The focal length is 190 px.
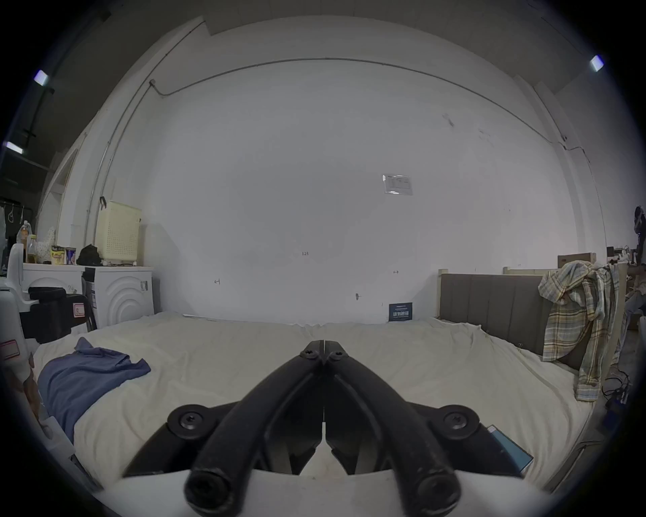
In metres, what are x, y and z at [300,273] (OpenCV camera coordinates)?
(-0.146, 0.098, 1.236)

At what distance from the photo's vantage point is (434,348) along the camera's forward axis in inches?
25.67

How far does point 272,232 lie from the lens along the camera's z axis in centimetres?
125.5

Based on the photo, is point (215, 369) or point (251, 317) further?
point (251, 317)

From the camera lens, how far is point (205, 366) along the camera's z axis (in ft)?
1.700

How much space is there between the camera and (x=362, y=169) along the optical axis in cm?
127.7

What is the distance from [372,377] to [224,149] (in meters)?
1.776

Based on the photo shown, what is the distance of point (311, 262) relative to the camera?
4.072ft

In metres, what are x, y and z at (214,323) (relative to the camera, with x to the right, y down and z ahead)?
(-0.663, 0.394, 1.006)

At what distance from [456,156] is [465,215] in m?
0.571

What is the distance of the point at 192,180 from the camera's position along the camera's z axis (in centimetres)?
128.5

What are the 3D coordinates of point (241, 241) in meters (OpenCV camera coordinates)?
(-0.566, -0.120, 1.253)

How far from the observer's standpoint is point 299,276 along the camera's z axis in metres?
1.235

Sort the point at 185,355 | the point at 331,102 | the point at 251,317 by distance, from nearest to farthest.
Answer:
the point at 185,355
the point at 251,317
the point at 331,102

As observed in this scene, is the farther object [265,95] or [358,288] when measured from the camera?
[265,95]

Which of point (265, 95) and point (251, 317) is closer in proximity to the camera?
point (251, 317)

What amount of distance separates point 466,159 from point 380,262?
1.338 metres

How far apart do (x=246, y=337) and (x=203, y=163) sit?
143.3 centimetres

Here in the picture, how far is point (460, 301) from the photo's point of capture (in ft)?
2.929

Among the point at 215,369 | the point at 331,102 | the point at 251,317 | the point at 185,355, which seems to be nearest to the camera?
the point at 215,369

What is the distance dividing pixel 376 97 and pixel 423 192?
1031mm

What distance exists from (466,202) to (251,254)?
5.752 ft

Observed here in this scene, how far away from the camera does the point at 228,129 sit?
131.2 centimetres
